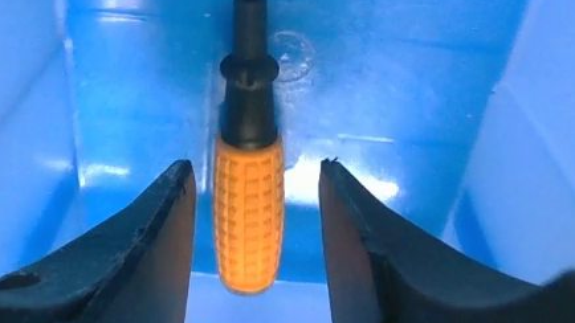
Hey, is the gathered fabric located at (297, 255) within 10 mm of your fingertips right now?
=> I can't spot any gathered fabric.
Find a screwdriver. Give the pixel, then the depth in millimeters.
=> (247, 215), 167 mm
